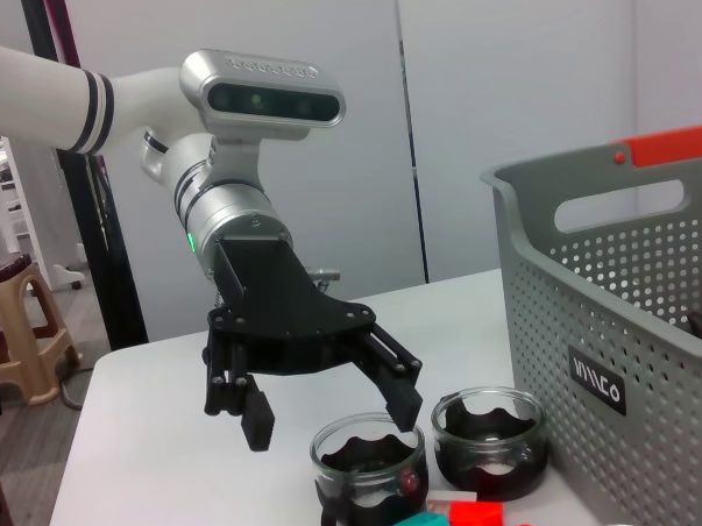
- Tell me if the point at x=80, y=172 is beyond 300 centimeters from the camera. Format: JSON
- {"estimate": false}
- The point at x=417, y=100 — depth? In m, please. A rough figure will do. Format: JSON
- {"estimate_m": 0.91}
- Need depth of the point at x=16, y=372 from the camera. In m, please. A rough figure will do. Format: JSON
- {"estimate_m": 2.37}
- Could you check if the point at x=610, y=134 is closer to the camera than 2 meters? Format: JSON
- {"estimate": true}
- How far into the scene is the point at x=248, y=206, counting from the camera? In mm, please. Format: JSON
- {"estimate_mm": 459}
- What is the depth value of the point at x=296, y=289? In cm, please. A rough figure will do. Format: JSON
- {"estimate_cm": 41}
